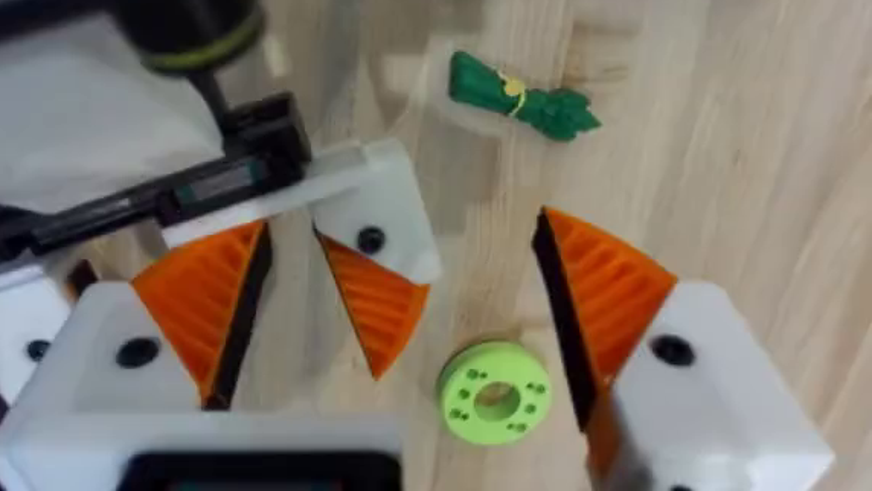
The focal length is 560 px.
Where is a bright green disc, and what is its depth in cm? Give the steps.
Location: (494, 381)
Endpoints: (439, 405), (548, 380)
Size in the image = √((548 - 439)² + (405 - 380)²) = 112 px
Real size ≈ 8.7 cm
Distance from the camera = focal length × real size / size in the image = 560 × 8.7 / 112 = 43.5 cm
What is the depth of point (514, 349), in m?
0.43
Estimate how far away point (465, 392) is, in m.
0.43
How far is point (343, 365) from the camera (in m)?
0.43
